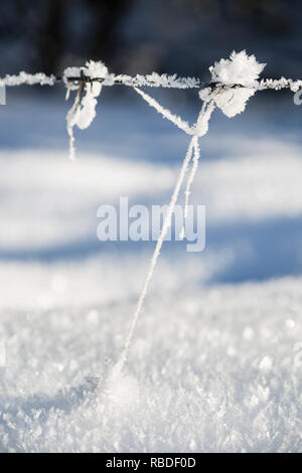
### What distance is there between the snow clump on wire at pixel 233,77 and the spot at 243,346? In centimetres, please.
Going straight from the snow clump on wire at pixel 233,77 to the spot at 243,346 covers 27.5 centimetres.

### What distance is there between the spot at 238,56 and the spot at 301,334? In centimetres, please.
Going straight from the spot at 238,56 to the spot at 301,334 covers 30.0 centimetres.

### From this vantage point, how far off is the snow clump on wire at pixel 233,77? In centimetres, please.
The snow clump on wire at pixel 233,77 is at a depth of 50.0 centimetres.

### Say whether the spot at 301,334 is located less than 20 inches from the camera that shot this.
No

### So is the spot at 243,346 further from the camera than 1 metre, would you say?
No

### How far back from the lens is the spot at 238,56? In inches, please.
The spot at 238,56 has a depth from the camera of 19.4 inches.

